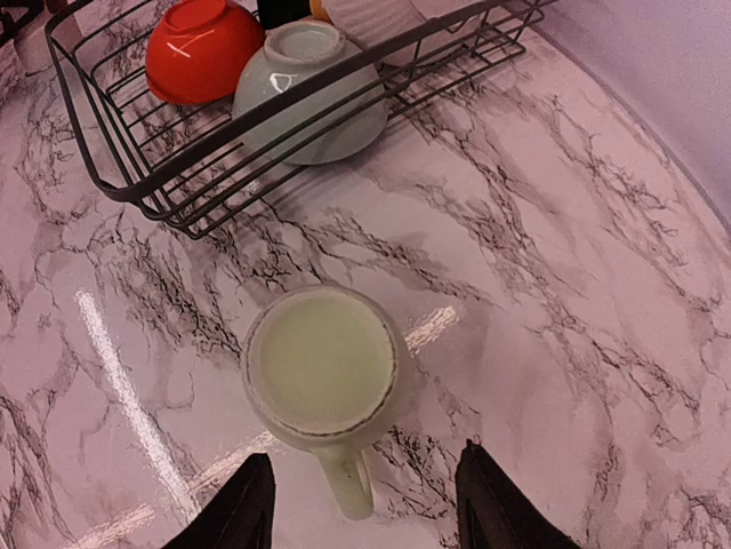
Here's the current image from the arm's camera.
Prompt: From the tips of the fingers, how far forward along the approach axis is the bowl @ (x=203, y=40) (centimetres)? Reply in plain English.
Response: Looking down the gripper's axis, the fingertips are behind the bowl @ (x=203, y=40) by 24.4 centimetres.

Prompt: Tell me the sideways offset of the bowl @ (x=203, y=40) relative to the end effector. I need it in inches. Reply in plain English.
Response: The side-to-side move that centers the gripper on the bowl @ (x=203, y=40) is 4.7 inches left.

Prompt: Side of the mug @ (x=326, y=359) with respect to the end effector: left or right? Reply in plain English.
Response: To line up with the mug @ (x=326, y=359), the gripper must shift left.

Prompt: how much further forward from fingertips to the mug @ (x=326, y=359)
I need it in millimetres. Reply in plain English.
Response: The gripper's remaining advance to be level with the mug @ (x=326, y=359) is 49 millimetres.

